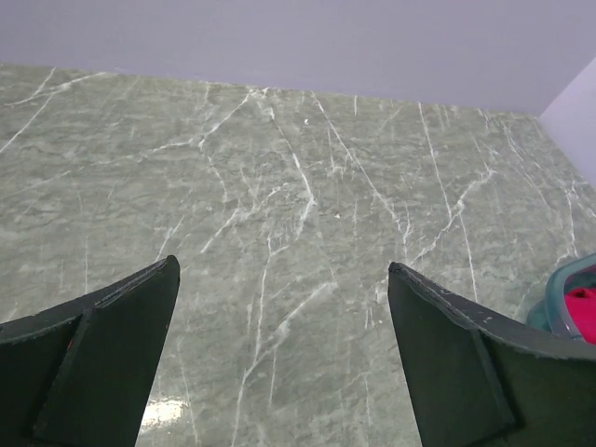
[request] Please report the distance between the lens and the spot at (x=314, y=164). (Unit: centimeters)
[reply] ~56.9 centimeters
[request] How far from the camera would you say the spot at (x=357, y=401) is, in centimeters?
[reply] ~37.9 centimeters
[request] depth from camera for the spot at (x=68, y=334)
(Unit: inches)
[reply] ~3.1 inches
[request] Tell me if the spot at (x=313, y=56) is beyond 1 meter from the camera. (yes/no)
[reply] no
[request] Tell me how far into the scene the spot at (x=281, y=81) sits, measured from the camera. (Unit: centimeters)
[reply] ~65.5 centimeters
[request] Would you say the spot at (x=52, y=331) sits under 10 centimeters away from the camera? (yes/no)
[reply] yes
